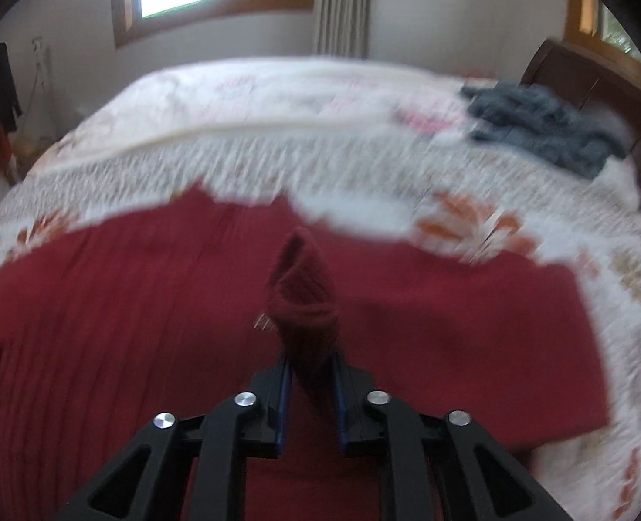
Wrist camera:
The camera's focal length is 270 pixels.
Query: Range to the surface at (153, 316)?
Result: 16 cm.
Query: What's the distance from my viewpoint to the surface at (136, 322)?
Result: 15 cm.
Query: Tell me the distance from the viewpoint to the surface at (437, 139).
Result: 40 cm.
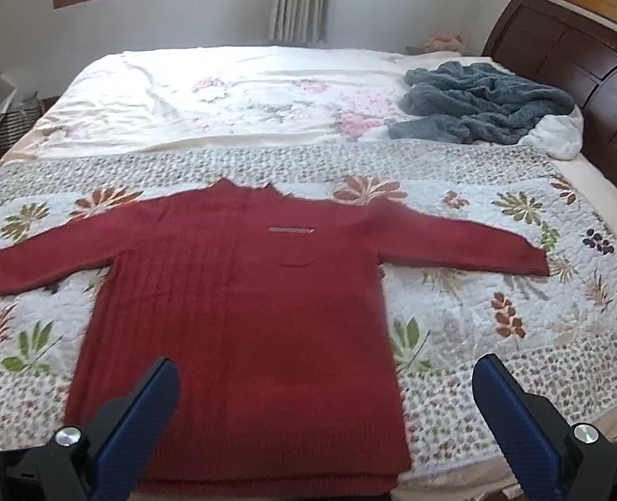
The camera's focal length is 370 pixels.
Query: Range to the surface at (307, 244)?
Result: 66 cm.
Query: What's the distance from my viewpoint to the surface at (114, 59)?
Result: 129 cm.
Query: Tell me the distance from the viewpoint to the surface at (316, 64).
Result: 136 cm.
